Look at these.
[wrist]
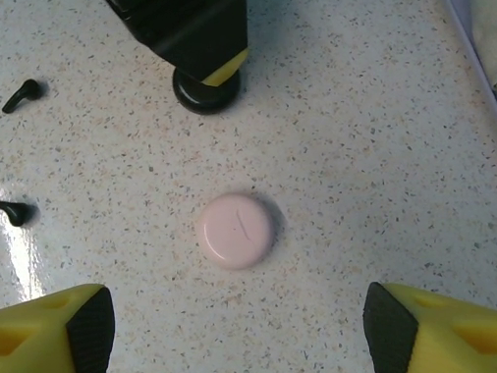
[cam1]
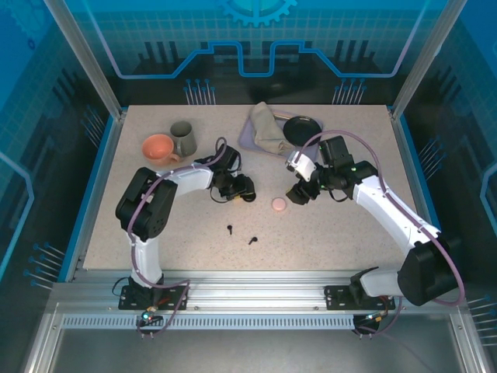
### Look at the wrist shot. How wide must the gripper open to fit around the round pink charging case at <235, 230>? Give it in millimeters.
46 mm

